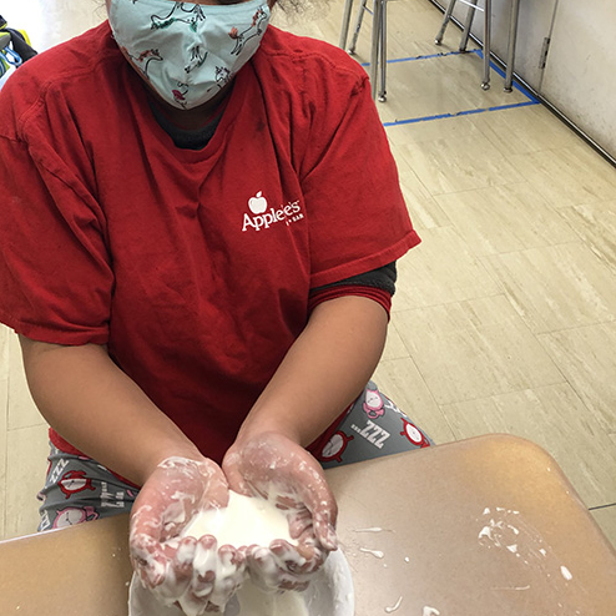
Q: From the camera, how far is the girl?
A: The girl sits about 891 mm away.
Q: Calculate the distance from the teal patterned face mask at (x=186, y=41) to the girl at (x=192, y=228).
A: Around 152 mm.
